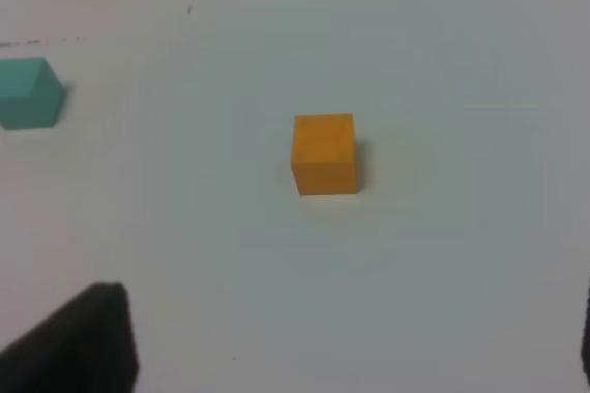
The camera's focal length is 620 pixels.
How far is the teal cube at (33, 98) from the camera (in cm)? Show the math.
Real size ≈ 5.4 cm
Opposite edges: (33, 58), (33, 128)
Apparent size = 128 - 58 = 70 px
Distance from the camera = focal length * real size / apparent size = 620 * 5.4 / 70 = 47.8 cm
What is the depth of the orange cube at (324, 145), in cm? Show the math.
Real size ≈ 5.5 cm
Opposite edges: (324, 114), (324, 194)
Apparent size = 194 - 114 = 80 px
Distance from the camera = focal length * real size / apparent size = 620 * 5.5 / 80 = 42.6 cm
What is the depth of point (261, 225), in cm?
42.3
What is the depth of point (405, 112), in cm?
47.6
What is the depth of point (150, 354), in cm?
37.3
